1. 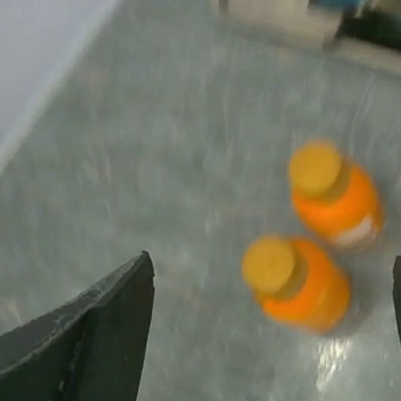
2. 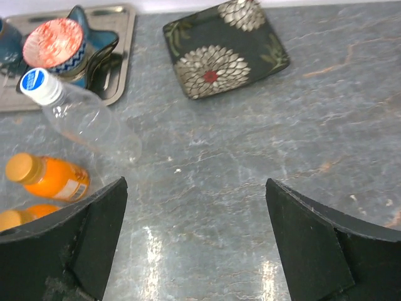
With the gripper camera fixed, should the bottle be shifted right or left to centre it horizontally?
Right.
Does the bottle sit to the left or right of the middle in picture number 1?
Right.
